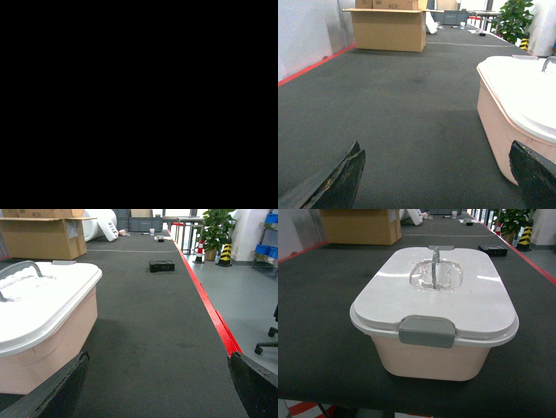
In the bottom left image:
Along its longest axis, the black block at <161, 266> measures 0.147 m.
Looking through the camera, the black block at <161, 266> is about 0.959 m away.
